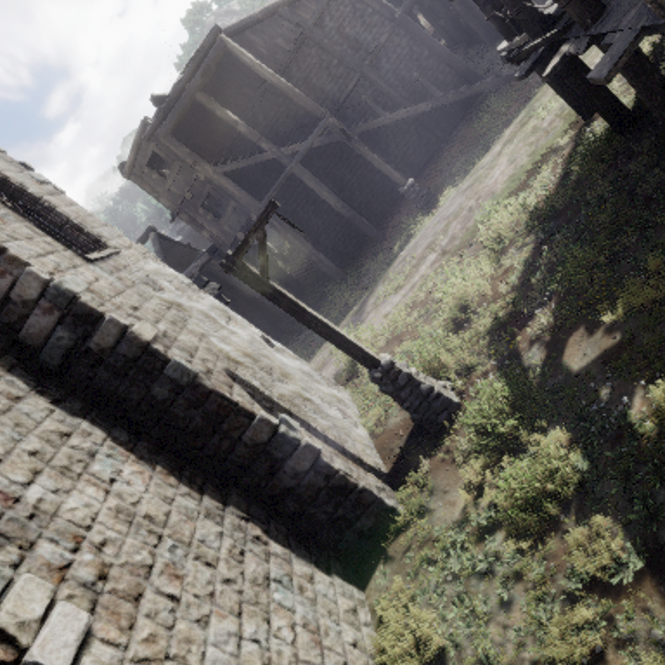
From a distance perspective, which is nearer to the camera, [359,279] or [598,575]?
[598,575]

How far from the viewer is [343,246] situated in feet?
86.7

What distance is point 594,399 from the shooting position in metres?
8.22

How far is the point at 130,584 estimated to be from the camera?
5.78 meters

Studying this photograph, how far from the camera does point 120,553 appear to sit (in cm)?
607

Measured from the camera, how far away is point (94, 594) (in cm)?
534

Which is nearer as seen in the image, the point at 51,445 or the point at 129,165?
the point at 51,445

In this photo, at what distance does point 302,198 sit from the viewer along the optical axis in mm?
25756

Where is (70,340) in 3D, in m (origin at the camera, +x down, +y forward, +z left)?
(0.12, 8.23, 4.03)

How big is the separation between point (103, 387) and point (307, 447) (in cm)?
341

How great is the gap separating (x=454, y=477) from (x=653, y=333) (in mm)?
3750

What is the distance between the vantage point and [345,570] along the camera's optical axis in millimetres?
9280

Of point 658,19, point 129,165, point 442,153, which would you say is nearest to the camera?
point 658,19

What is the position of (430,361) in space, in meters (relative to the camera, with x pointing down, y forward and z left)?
(0.61, 11.97, -2.05)

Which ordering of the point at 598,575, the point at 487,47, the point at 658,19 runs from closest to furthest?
the point at 598,575 < the point at 658,19 < the point at 487,47

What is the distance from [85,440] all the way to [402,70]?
2224 centimetres

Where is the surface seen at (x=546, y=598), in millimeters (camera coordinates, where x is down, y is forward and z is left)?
(3149, 6724, -2510)

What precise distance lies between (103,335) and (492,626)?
670 centimetres

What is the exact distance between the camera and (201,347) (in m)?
10.0

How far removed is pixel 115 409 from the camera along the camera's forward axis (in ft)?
28.3

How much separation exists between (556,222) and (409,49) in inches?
598

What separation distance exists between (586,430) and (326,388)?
270 inches

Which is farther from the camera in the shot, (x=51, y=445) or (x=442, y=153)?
(x=442, y=153)
